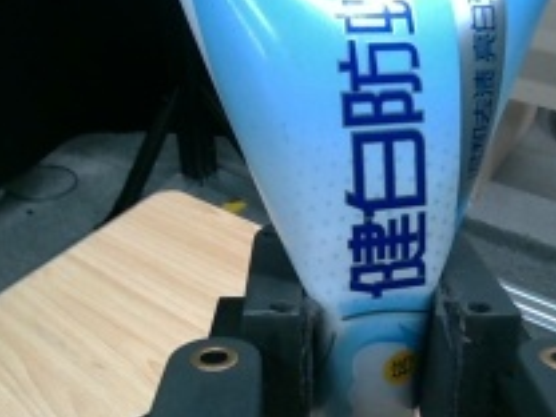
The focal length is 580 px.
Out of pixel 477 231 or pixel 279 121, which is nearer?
pixel 279 121

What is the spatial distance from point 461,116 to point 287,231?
0.089ft

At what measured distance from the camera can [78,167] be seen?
1.864 m

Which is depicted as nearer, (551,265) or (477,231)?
(551,265)

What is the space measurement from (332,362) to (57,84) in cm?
167.8

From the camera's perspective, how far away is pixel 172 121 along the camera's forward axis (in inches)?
64.29

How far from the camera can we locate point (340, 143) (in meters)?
0.072

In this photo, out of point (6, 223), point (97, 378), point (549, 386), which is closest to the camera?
point (549, 386)

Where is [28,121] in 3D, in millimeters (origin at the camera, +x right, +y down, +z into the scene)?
(-661, -230, 1581)

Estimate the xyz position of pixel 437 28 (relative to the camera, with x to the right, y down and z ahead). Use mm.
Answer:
(19, -22, 70)

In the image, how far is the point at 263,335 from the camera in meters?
0.076

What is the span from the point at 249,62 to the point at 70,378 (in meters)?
0.417

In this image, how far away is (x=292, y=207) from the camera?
77mm

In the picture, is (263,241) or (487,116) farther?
(263,241)

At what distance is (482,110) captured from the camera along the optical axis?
0.073 metres

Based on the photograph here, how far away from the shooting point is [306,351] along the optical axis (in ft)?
0.259

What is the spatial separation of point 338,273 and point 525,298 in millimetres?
1325

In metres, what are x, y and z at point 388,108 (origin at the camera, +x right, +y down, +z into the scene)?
(0.014, -0.012, 0.071)

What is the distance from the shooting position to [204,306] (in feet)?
1.604

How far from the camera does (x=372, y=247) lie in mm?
77

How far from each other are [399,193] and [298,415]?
3.3 cm

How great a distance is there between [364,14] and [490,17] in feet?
0.051

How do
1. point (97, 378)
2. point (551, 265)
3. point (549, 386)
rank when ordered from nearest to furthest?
point (549, 386)
point (97, 378)
point (551, 265)
